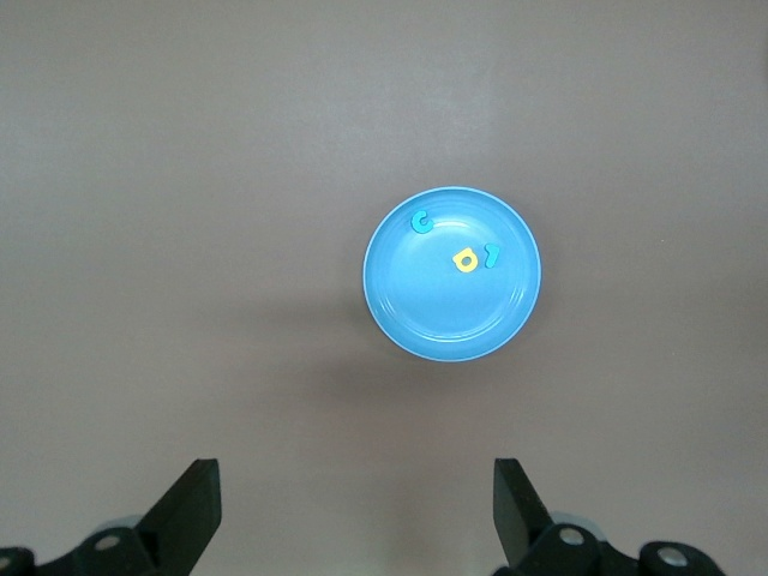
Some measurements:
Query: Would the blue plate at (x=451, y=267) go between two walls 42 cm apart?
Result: Yes.
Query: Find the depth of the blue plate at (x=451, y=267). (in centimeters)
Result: 53.3 cm.
